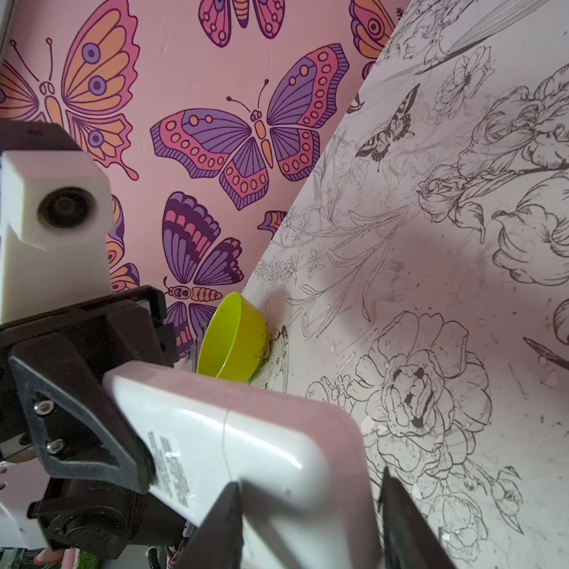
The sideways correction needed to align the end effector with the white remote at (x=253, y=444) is 1.3 cm to the left.
